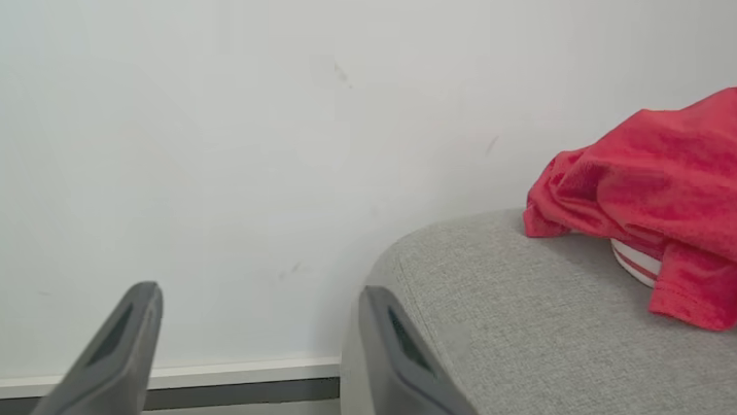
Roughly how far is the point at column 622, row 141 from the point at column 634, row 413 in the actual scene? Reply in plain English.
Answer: Going straight from the point at column 622, row 141 to the point at column 634, row 413 covers 16.0 centimeters.
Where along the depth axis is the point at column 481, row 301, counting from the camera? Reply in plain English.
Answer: The point at column 481, row 301 appears at a camera distance of 33.0 centimeters.
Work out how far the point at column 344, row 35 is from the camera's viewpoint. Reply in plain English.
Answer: The scene depth at the point at column 344, row 35 is 49.1 centimeters.
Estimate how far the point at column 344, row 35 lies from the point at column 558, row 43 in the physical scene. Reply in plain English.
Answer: The point at column 558, row 43 and the point at column 344, row 35 are 20.5 centimeters apart.
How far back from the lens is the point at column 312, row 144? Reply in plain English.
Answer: Seen from the camera, the point at column 312, row 144 lies at a depth of 52.9 centimeters.
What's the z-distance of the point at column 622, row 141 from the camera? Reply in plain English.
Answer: The camera is separated from the point at column 622, row 141 by 32.9 centimeters.
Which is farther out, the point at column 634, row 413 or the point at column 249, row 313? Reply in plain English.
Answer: In this photo, of the point at column 634, row 413 and the point at column 249, row 313, the more distant one is the point at column 249, row 313.
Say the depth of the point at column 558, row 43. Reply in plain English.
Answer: From where the picture was taken, the point at column 558, row 43 is about 53.6 centimeters away.
